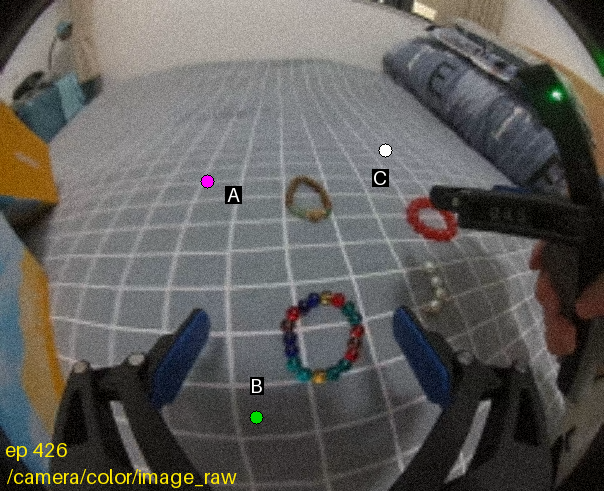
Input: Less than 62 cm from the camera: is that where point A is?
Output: Yep
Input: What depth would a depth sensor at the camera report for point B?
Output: Roughly 11.6 cm
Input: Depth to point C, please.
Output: Roughly 37.7 cm
